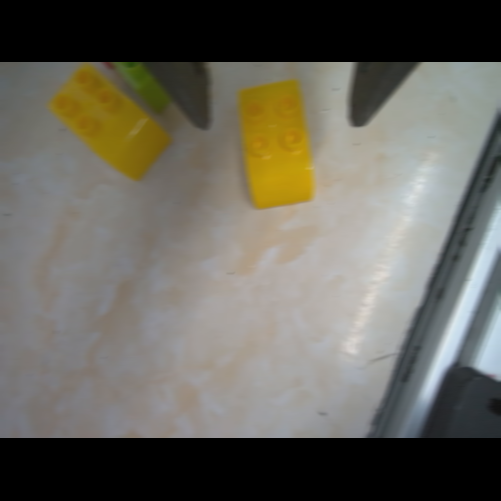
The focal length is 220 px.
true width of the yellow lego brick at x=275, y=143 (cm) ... 3
